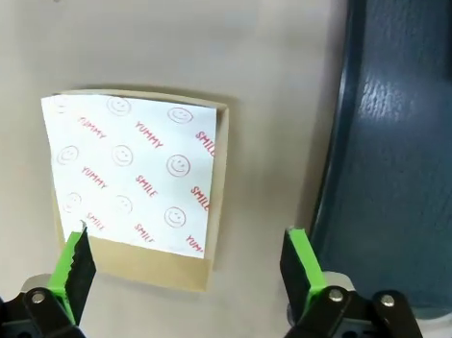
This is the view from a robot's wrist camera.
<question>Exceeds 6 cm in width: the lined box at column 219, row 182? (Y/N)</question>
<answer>Y</answer>
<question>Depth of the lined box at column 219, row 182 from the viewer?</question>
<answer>approximately 26.0 cm</answer>
